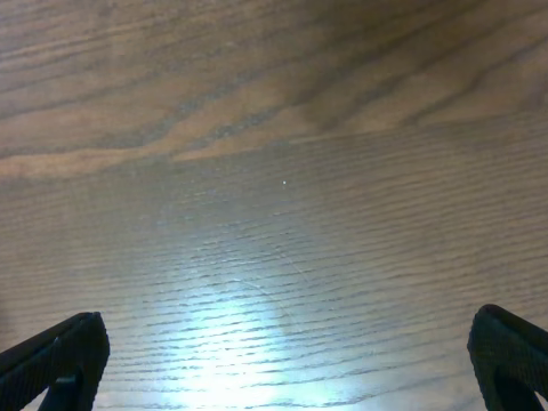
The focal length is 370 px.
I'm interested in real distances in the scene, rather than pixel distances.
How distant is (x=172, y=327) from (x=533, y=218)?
229 mm

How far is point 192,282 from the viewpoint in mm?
239

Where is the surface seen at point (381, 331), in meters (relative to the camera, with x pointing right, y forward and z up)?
(0.066, 0.223, -0.077)

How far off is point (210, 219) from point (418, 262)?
129 mm

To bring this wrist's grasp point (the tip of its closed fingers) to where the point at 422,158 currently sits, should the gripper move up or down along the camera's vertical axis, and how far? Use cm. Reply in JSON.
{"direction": "up", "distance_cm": 6.2}

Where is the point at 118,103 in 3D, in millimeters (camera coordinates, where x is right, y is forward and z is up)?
(-99, 237, 65)

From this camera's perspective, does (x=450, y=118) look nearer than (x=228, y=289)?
Yes

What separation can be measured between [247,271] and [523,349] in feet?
0.569

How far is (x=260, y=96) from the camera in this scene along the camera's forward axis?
223 mm

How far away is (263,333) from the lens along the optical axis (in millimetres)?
235

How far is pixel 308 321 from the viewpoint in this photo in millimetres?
230

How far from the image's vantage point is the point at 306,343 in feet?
0.758

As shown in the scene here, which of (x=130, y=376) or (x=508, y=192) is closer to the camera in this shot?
(x=508, y=192)

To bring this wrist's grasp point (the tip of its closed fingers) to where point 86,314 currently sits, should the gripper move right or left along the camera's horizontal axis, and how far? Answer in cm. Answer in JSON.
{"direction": "left", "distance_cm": 4.8}

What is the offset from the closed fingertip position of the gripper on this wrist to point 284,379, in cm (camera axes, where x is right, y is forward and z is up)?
(0.4, 14.0, -7.6)

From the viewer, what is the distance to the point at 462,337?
0.216 meters

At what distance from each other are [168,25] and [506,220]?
232 mm

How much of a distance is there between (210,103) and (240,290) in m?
0.118

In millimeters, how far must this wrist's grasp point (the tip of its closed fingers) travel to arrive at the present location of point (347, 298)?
139

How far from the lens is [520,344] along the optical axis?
0.245ft

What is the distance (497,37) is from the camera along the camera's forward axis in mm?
201

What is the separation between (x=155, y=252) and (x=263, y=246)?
7.1 centimetres

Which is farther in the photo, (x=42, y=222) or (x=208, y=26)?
(x=42, y=222)

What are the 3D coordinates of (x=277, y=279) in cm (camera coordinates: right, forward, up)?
(0.3, 23.0, -4.6)

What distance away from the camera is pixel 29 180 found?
251 mm
